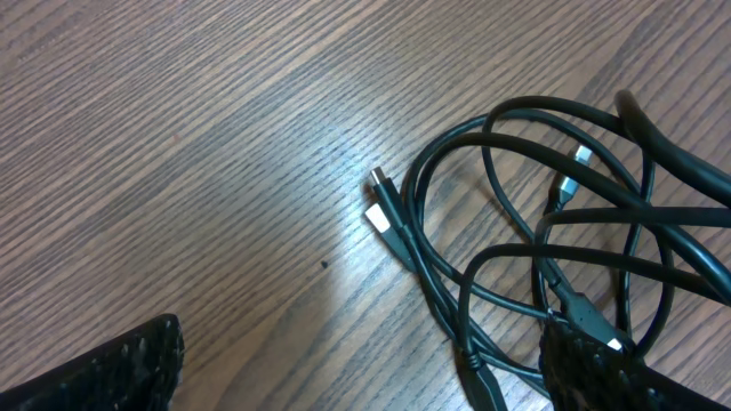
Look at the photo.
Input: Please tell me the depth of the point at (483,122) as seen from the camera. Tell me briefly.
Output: The camera is separated from the point at (483,122) by 20.0 centimetres.
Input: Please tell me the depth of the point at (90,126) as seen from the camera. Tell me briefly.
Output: The camera is separated from the point at (90,126) by 17.8 centimetres.
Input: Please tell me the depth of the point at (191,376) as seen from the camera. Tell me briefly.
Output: The camera is separated from the point at (191,376) by 17.4 centimetres.
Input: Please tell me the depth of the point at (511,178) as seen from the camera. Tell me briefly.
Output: The camera is separated from the point at (511,178) by 20.3 centimetres.
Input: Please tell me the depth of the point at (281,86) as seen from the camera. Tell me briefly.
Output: The camera is separated from the point at (281,86) by 19.1 centimetres.
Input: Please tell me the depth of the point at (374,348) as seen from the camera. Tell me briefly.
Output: The camera is separated from the point at (374,348) by 18.6 centimetres.
